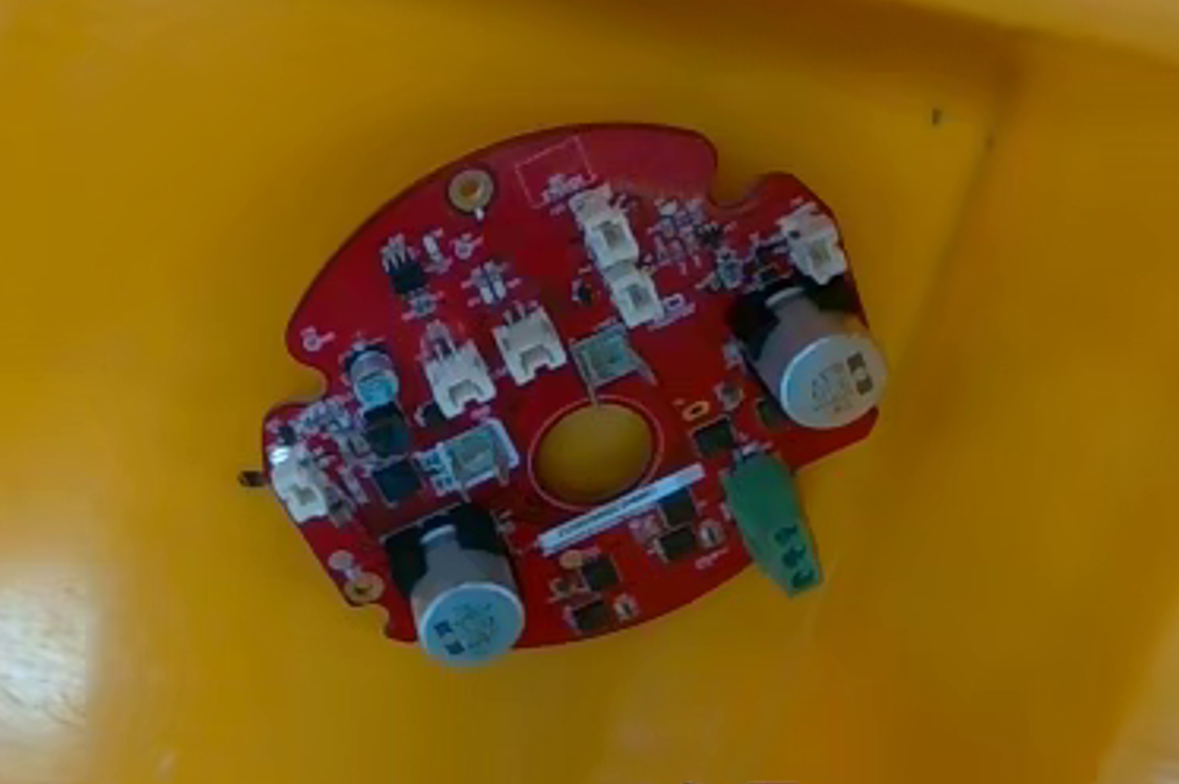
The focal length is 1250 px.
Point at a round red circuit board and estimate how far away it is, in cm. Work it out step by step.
Location: (586, 387)
Endpoints: (263, 453), (865, 318)
Size in the image = sqrt((865 - 263)^2 + (453 - 318)^2) = 617 px
Physical size: about 8.8 cm
Depth = focal length * physical size / size in the image = 1250 * 8.8 / 617 = 17.8 cm
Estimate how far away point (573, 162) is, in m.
0.170
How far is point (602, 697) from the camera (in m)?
0.215
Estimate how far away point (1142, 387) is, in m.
0.149
